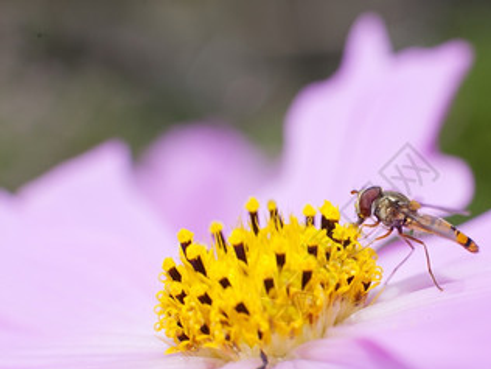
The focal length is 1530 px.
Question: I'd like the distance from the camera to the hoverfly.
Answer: Around 0.101 m.

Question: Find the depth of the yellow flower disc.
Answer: Looks like 0.097 m.

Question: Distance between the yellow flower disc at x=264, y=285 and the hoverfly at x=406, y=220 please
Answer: Around 0.011 m, point to point.

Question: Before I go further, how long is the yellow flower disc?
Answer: Around 0.015 m, longest side.

